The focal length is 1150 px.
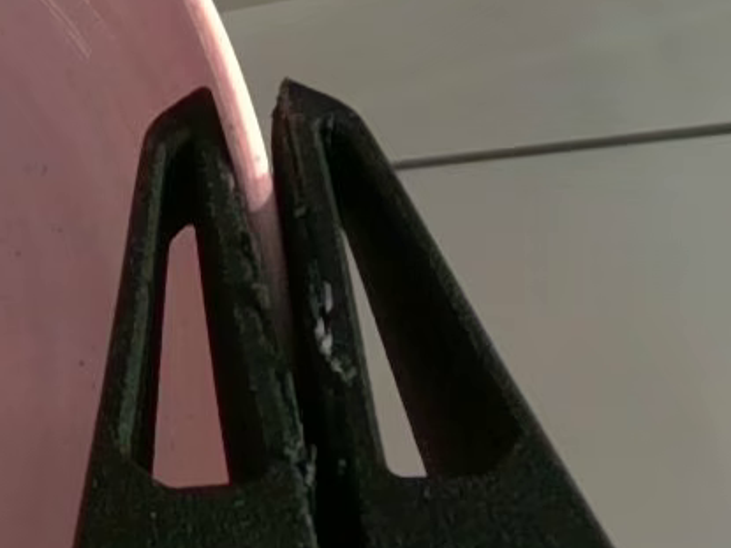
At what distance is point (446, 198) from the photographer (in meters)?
0.384

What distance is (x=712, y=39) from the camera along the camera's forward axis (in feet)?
1.182

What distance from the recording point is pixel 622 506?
0.352m

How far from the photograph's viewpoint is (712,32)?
361mm
